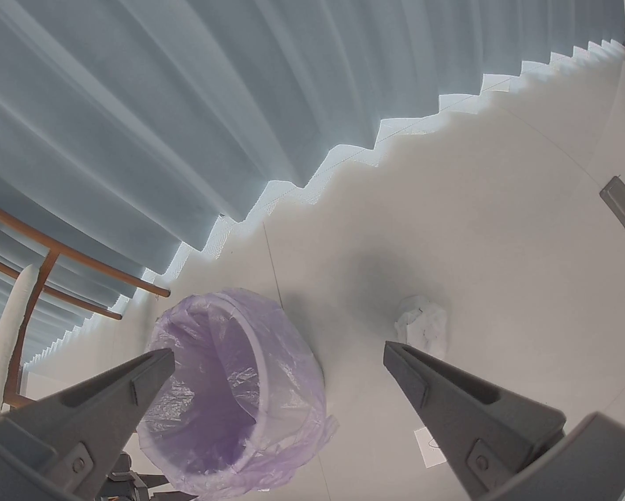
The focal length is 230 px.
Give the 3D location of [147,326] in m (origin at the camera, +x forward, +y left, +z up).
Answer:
(0.634, 0.550, -0.268)

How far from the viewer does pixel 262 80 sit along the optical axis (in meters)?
0.368

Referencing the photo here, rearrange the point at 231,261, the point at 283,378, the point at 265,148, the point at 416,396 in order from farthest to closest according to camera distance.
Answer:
the point at 231,261 → the point at 265,148 → the point at 283,378 → the point at 416,396

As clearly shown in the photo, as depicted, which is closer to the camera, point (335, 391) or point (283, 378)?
point (283, 378)

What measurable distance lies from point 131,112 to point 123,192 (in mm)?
201

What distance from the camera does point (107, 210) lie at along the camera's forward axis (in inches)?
19.29

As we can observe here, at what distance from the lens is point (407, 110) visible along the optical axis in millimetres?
528

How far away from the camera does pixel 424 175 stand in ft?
1.587

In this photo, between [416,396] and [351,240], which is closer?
[416,396]

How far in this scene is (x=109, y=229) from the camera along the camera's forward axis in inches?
19.81

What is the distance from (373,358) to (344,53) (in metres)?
0.565

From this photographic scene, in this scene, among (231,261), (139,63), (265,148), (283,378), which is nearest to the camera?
(283,378)

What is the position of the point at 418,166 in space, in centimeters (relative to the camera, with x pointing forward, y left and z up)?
(49.9, -25.4, 19.2)

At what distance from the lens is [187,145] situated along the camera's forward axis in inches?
16.50

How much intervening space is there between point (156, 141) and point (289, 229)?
36.9cm

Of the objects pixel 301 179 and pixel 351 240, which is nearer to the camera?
pixel 351 240

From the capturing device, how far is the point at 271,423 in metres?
0.183

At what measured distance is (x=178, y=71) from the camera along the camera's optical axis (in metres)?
0.342

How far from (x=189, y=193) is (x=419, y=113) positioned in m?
0.673

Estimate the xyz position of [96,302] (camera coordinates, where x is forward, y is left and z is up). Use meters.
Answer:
(0.649, 0.840, -0.217)

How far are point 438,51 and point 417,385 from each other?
0.654 m

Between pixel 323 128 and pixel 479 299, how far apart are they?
1.699 feet

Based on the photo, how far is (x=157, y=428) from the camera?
0.208 m
